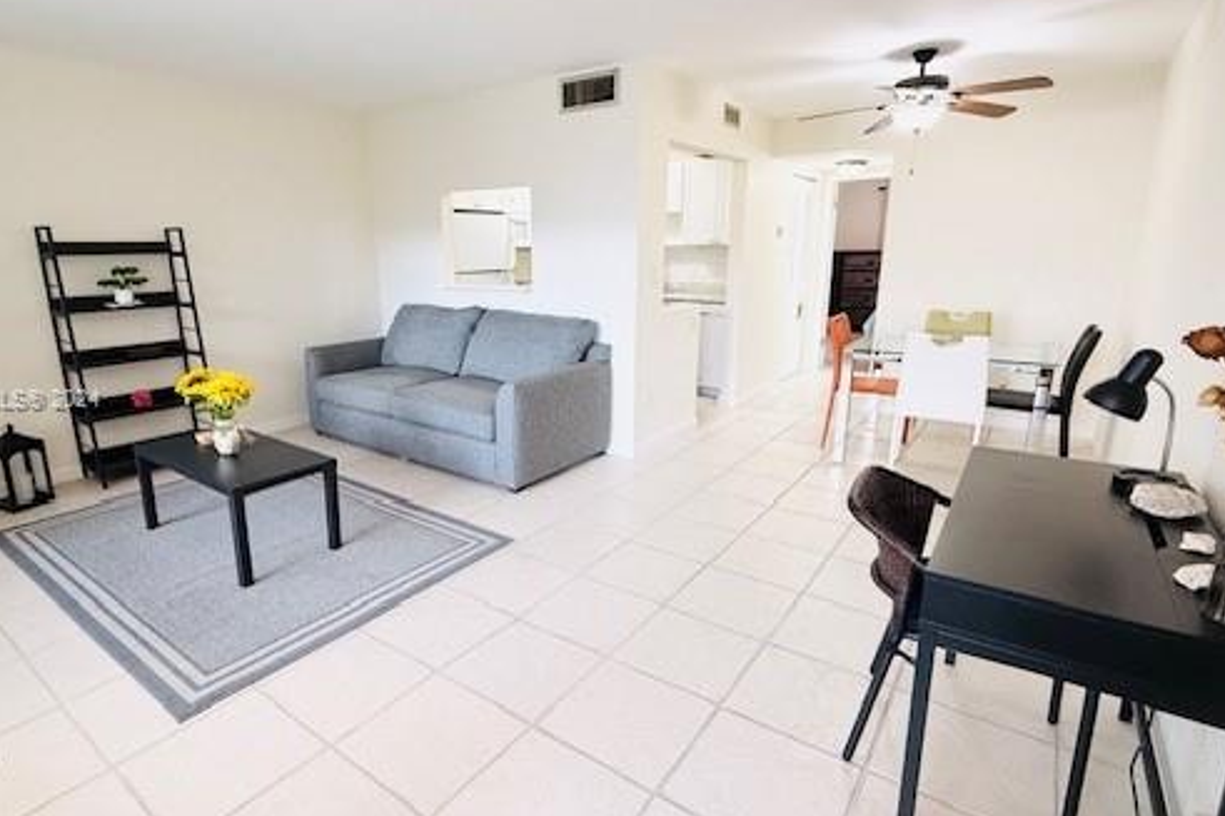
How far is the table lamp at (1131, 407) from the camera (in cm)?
144.3
